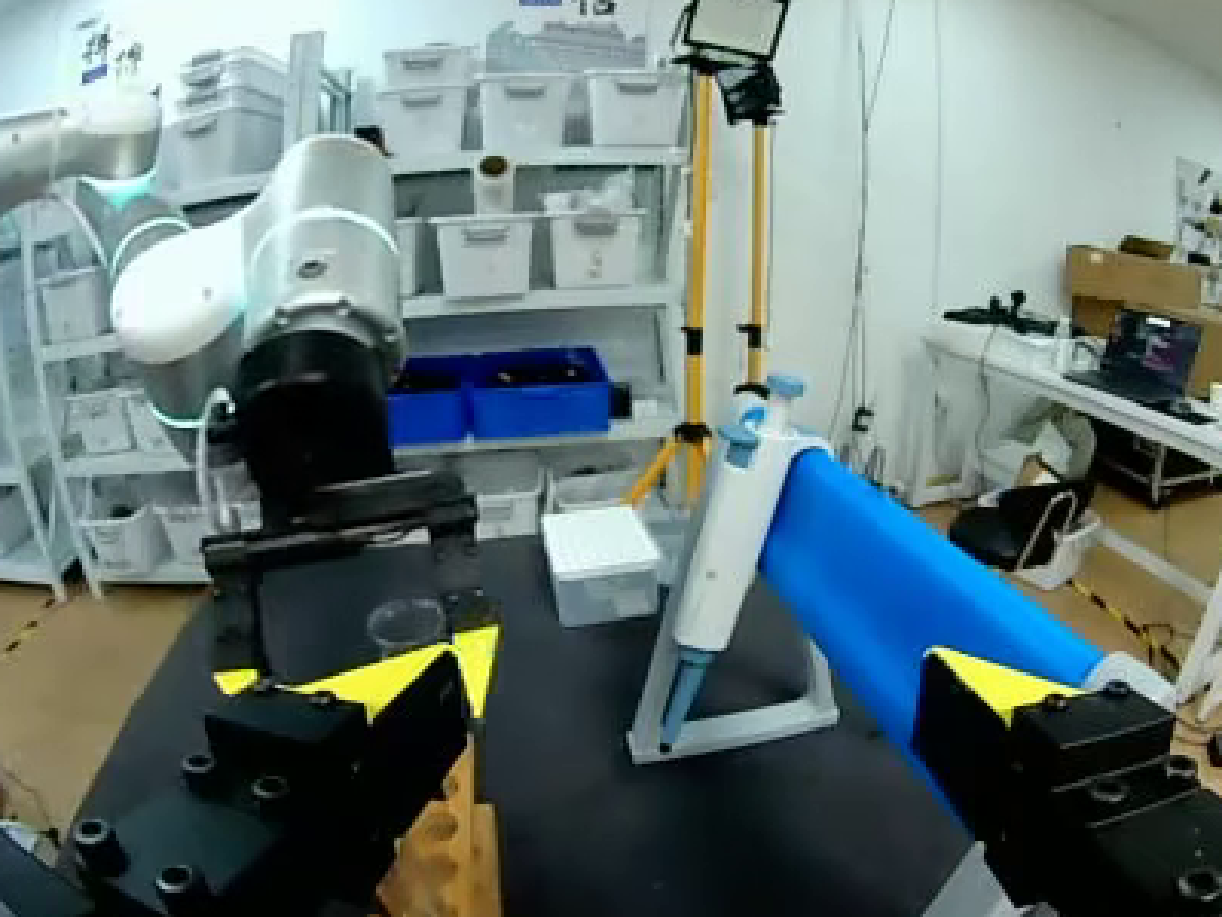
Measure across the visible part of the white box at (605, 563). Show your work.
Physical size ~ 10.2 cm
Endpoints: (551, 572), (657, 556)
Size in the image = sqrt((657 - 551)**2 + (572 - 556)**2) = 107 px
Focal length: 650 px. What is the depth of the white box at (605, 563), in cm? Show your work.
Distance = focal length * physical size / size in the image = 650 * 10.2 / 107 = 62.0 cm
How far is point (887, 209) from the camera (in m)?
2.553
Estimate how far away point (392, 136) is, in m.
1.627
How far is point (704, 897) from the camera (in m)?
0.318
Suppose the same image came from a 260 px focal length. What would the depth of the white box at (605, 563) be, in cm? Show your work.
Distance = focal length * physical size / size in the image = 260 * 10.2 / 107 = 24.8 cm
